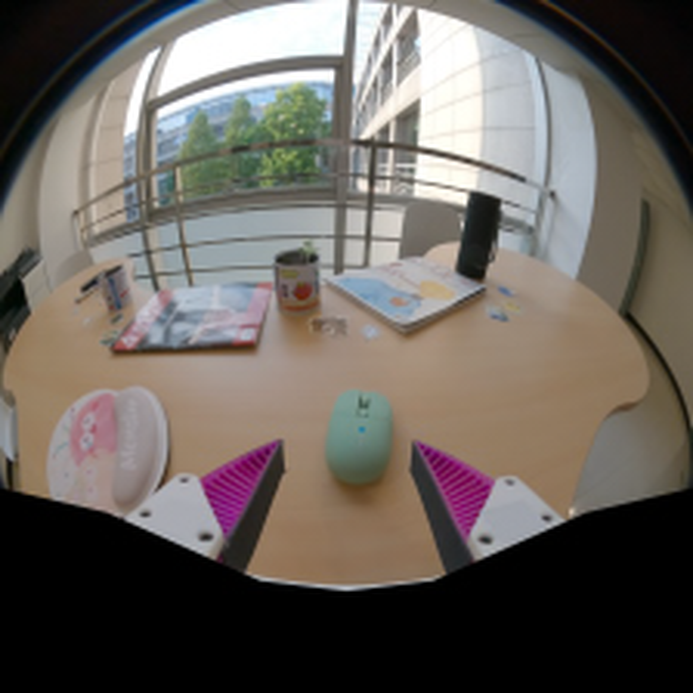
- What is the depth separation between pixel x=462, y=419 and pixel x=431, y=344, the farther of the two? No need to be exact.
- 10 cm farther.
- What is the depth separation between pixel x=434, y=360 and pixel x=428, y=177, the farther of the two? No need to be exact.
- 114 cm farther.
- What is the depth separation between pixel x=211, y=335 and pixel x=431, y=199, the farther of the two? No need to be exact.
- 122 cm farther.
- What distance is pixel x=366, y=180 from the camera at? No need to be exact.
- Roughly 144 cm from the viewpoint.
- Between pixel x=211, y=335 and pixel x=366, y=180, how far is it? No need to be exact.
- My estimate is 150 cm.
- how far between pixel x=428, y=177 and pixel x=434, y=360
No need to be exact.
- Roughly 166 cm in a straight line.
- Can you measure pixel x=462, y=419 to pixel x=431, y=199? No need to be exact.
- roughly 175 cm
